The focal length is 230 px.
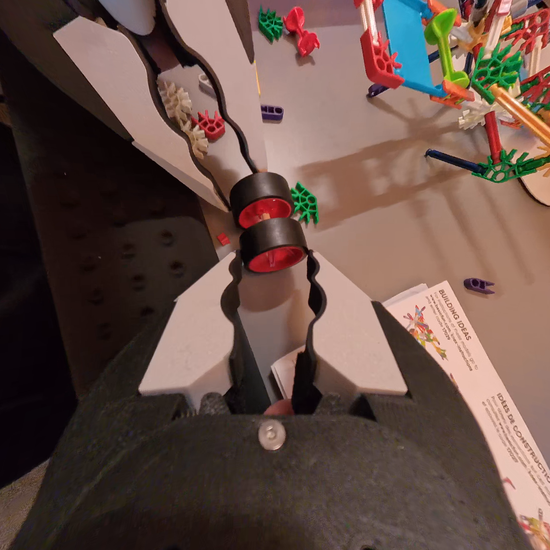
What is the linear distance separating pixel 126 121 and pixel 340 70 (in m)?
0.22

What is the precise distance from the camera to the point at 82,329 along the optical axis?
13.3 cm

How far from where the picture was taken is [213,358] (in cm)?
6.9

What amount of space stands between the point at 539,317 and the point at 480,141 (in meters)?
0.18

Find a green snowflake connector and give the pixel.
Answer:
(305, 205)

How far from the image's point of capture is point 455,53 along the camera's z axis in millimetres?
195

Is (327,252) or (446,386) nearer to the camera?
(446,386)

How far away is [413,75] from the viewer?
141 millimetres

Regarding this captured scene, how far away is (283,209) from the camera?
154 millimetres

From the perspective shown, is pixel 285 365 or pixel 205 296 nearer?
pixel 205 296

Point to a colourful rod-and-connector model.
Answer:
[446, 68]

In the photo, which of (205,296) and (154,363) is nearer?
(154,363)

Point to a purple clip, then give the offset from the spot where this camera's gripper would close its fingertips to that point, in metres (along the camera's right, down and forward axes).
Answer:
(479,285), offset (0.175, 0.024, 0.046)

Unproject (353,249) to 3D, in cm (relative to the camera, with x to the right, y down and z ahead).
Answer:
(6.5, -2.1, 19.2)

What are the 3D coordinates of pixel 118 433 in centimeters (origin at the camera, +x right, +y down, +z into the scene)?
(-3.6, 3.6, 5.3)

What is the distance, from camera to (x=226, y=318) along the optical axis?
0.08 metres

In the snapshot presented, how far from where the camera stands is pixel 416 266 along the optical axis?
0.647 ft

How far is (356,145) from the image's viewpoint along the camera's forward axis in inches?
8.46

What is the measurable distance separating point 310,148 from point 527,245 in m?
0.23

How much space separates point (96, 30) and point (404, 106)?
257 mm
